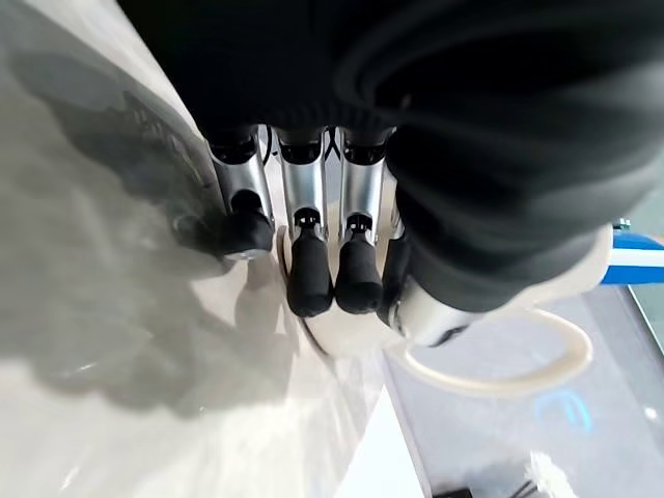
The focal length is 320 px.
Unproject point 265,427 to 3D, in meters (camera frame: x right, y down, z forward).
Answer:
(-0.025, 0.052, 0.108)

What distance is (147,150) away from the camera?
97 mm

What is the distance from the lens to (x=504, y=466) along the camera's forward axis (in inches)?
16.06

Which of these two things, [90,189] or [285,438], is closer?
[90,189]

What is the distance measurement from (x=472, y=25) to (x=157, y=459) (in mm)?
95

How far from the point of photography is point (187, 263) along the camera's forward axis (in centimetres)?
9.8

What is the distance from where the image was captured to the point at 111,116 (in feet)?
0.286

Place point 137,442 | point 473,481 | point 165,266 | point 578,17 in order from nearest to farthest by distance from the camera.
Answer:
point 578,17 < point 137,442 < point 165,266 < point 473,481

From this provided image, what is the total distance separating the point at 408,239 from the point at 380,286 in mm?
39

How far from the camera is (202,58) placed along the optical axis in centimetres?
6.4

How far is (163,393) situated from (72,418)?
0.81 inches

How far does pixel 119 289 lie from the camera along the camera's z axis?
7.2 cm

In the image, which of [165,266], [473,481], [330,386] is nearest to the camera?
[165,266]

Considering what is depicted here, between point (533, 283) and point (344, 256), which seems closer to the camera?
point (533, 283)

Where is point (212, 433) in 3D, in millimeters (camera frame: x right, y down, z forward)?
(-33, 41, 83)

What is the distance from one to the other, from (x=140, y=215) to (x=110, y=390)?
0.151 ft

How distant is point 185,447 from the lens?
73 millimetres

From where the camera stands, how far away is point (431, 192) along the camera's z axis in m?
0.064

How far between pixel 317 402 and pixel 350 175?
0.361ft

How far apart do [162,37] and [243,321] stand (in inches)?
3.38

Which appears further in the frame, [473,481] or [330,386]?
[473,481]

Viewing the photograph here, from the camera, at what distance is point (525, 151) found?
53 millimetres

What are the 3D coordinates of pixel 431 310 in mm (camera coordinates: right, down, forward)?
(28, 13, 100)
